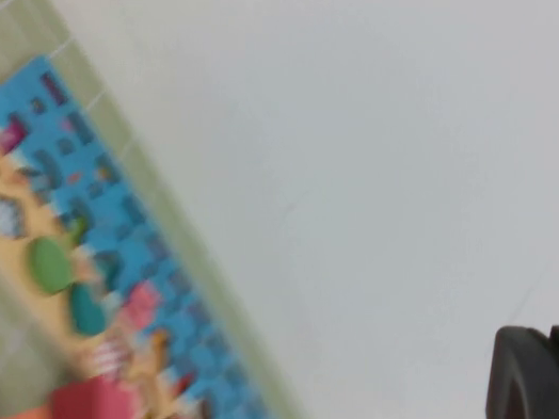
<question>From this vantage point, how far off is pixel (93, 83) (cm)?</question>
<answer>56.8 cm.</answer>
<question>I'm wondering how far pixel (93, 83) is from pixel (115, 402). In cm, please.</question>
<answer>30.2 cm.</answer>
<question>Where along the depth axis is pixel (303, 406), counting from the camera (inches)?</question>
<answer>30.7 in.</answer>
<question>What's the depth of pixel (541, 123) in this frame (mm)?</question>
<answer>585 mm.</answer>
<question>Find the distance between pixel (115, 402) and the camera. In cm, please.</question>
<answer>37.1 cm.</answer>
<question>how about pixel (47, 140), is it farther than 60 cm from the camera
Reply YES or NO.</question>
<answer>NO.</answer>
